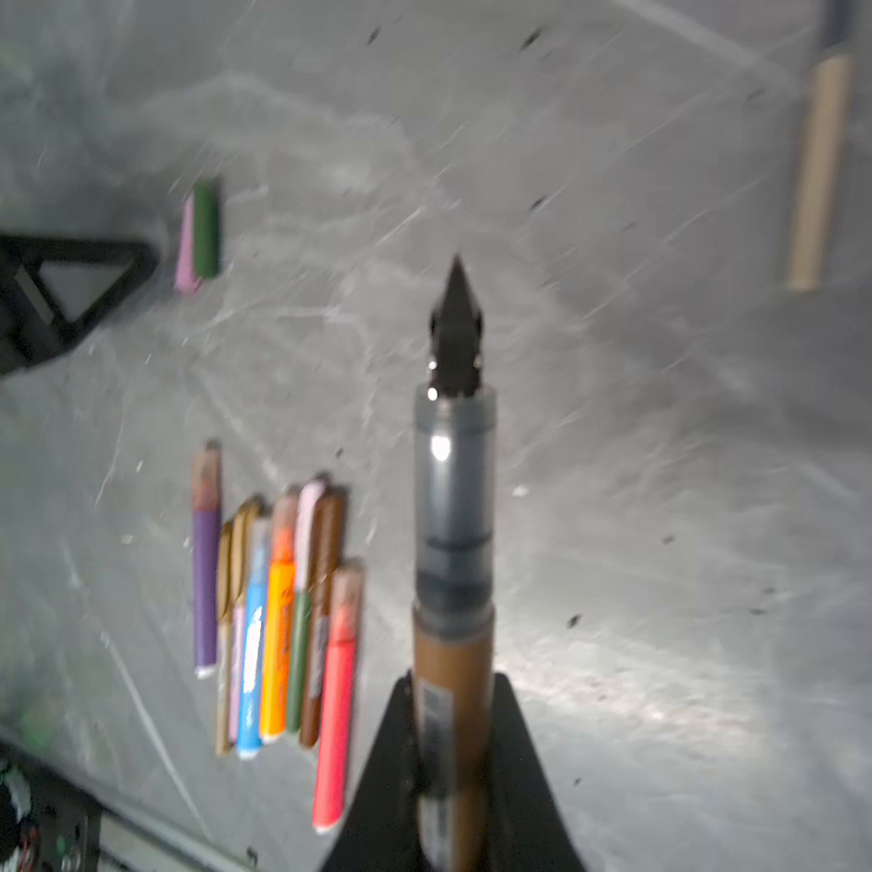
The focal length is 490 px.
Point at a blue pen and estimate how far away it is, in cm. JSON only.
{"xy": [253, 646], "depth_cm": 29.1}
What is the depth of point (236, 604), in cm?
29.9
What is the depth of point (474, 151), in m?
0.25
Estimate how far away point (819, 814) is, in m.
0.19
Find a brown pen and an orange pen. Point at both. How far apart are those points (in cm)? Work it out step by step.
Brown pen: pixel (330, 513), depth ≈ 27.4 cm
Orange pen: pixel (287, 506), depth ≈ 28.9 cm
Offset across the image ≈ 2.9 cm
Depth offset = 28.9 - 27.4 = 1.5 cm
Total distance = √(offset across the image² + depth offset²) = √(2.9² + 1.5²) = 3.3 cm
